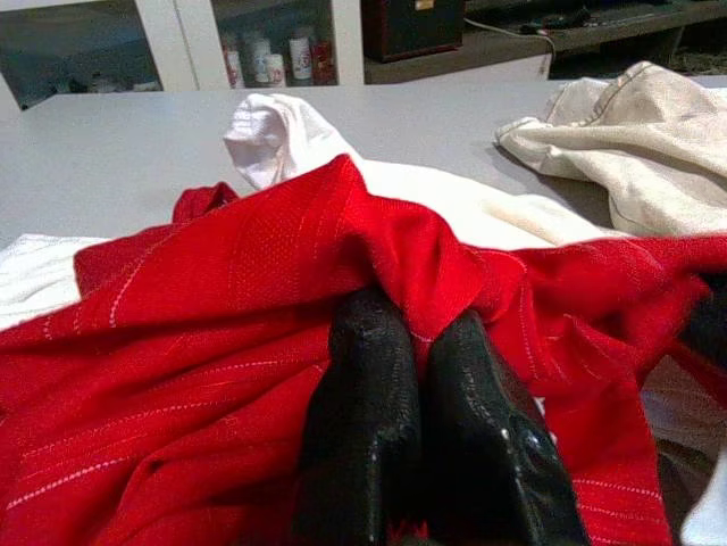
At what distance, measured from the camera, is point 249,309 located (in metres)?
0.094

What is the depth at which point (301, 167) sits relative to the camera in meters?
0.285

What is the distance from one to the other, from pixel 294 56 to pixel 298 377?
1093 mm

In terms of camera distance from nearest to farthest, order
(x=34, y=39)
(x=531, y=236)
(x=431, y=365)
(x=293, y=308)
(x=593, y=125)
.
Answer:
(x=431, y=365) < (x=293, y=308) < (x=531, y=236) < (x=593, y=125) < (x=34, y=39)

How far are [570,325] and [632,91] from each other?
389 millimetres

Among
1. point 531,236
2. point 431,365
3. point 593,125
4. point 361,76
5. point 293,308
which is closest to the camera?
point 431,365

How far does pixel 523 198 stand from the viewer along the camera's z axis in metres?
0.311

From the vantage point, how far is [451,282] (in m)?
0.080

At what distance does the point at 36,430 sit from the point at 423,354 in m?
0.084

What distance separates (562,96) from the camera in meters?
0.481

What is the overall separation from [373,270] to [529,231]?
23.1 centimetres

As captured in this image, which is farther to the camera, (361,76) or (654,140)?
(361,76)

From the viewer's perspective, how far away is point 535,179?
0.409 m

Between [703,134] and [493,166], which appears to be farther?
[493,166]

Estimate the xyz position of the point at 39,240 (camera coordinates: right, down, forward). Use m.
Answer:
(-0.266, -0.028, 0.372)

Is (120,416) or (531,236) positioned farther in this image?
(531,236)

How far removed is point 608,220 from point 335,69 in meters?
0.876

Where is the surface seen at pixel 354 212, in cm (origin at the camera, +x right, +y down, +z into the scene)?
(-0.2, -1.1, 8.5)

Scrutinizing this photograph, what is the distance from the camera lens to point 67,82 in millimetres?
881

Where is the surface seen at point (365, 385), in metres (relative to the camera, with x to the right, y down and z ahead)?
(0.000, 0.015, 0.064)

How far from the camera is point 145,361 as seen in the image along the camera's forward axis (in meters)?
0.100

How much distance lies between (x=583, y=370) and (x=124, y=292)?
10.5 cm

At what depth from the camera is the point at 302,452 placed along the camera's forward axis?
62mm
